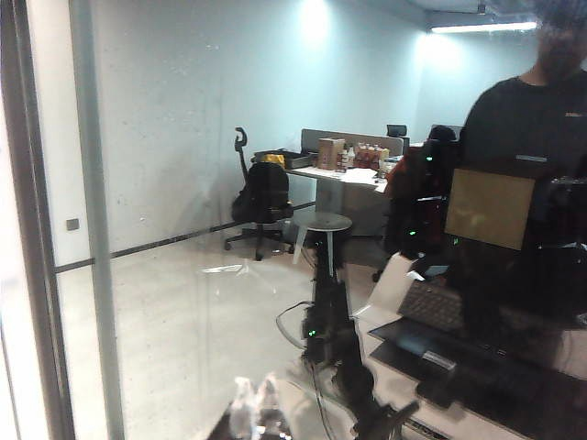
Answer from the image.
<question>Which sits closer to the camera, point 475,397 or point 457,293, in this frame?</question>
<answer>point 475,397</answer>
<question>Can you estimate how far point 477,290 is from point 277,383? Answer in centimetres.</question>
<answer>71.1</answer>
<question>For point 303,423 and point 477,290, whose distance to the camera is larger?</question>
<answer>point 477,290</answer>
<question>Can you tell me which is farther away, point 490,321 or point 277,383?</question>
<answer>point 490,321</answer>
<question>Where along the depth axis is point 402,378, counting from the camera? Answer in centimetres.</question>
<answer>107.0</answer>
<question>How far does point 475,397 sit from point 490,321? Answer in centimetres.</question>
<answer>28.5</answer>
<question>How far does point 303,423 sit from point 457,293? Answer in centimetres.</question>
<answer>68.2</answer>
